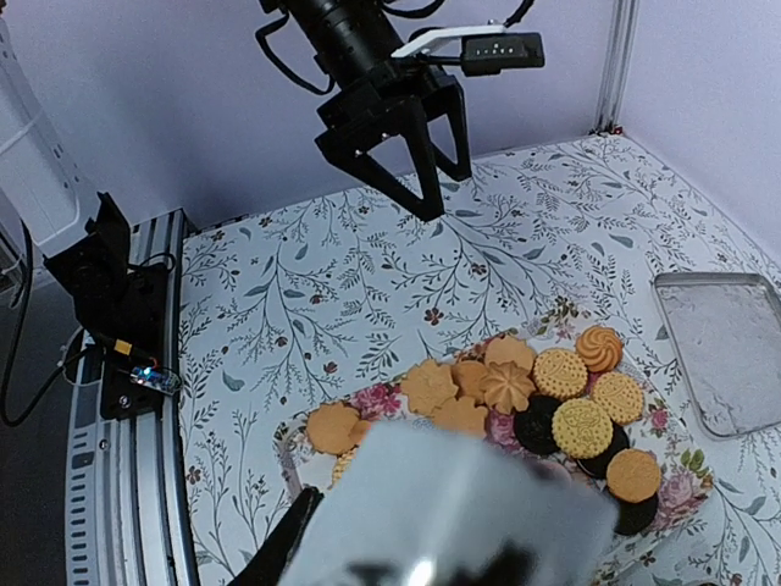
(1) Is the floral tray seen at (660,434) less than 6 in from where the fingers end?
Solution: No.
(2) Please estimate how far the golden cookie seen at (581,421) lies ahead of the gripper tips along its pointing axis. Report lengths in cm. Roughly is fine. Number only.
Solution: 14
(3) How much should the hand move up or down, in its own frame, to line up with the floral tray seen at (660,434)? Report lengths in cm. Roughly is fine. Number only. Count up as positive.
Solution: -14
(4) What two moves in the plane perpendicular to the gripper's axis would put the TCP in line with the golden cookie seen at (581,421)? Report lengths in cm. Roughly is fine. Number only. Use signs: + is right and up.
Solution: +14, -11
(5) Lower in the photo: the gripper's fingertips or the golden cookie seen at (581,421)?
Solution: The gripper's fingertips.
